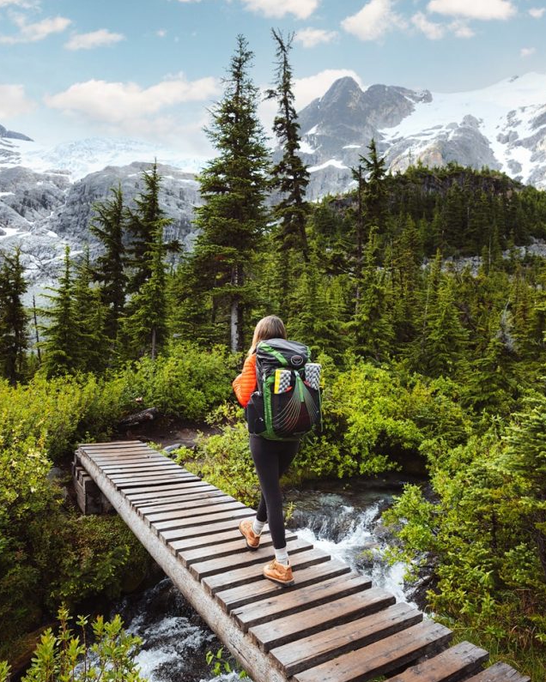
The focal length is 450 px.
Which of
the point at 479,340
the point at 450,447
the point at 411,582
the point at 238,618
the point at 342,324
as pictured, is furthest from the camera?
the point at 479,340

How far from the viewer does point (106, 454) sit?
32.1 feet

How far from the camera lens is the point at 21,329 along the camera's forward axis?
2354 centimetres

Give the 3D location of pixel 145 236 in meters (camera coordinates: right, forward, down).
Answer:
(-6.65, 23.57, -5.48)

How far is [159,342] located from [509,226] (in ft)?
236

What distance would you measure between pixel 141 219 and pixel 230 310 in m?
7.65

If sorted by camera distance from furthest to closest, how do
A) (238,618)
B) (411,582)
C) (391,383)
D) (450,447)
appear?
(391,383) → (450,447) → (411,582) → (238,618)

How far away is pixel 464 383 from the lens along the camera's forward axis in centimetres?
1721

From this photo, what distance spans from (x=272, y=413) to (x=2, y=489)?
502 centimetres

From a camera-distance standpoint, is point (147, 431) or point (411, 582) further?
point (147, 431)

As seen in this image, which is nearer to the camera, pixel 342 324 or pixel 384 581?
pixel 384 581

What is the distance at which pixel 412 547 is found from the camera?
21.4 feet

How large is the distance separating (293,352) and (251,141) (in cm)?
1844

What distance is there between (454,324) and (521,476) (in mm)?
15469

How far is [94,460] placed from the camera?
9261 millimetres

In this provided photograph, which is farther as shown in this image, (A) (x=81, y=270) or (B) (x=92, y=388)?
(A) (x=81, y=270)

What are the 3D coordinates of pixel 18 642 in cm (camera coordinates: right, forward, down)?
(-357, 633, 424)

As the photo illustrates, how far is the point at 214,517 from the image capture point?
22.3 feet

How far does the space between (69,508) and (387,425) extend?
8.09m

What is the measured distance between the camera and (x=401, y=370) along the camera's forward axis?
17973 millimetres

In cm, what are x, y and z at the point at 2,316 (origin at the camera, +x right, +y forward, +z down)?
(-1361, 2276, -121)

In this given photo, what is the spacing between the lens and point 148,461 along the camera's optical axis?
9.64 metres

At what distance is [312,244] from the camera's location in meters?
24.6
